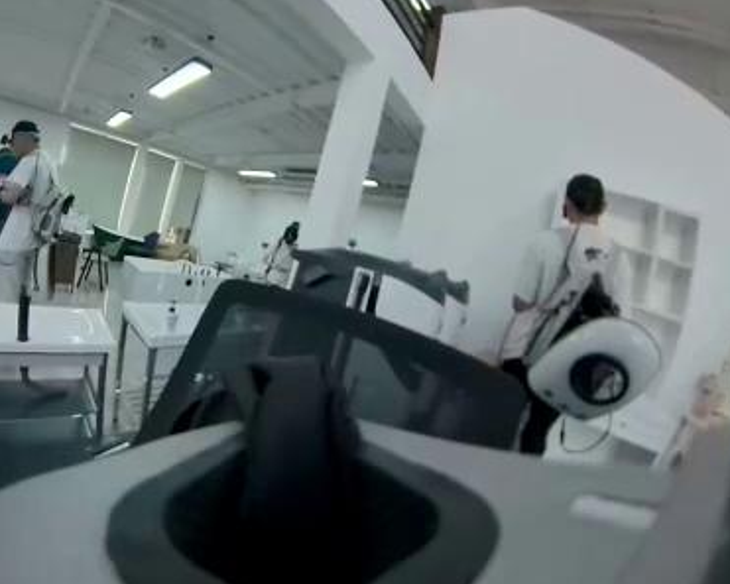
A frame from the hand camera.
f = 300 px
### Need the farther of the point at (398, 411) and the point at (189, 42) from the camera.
point at (189, 42)

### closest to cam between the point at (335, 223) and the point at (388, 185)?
point at (335, 223)

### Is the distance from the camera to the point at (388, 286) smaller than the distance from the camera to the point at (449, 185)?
Yes.

